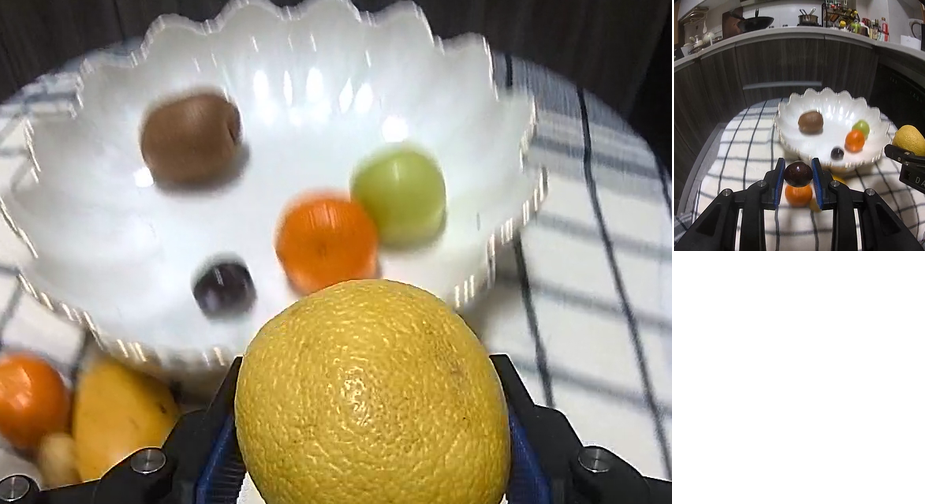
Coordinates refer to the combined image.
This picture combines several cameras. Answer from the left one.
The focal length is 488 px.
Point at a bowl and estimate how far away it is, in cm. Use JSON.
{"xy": [285, 59], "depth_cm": 32.9}
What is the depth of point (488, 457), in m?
0.077
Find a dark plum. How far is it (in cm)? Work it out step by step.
Position in the image: (223, 290)
Edge pixels: (209, 263), (239, 315)
Size in pixels = √((239 − 209)² + (315 − 263)²) = 60 px
True size ≈ 2.8 cm
Distance = focal length × true size / size in pixels = 488 × 2.8 / 60 = 22.8 cm
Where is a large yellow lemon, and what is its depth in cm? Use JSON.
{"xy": [373, 429], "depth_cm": 7.2}
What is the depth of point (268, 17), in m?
0.323
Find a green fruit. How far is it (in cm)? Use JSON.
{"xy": [399, 197], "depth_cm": 23.0}
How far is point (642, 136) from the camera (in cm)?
73.9
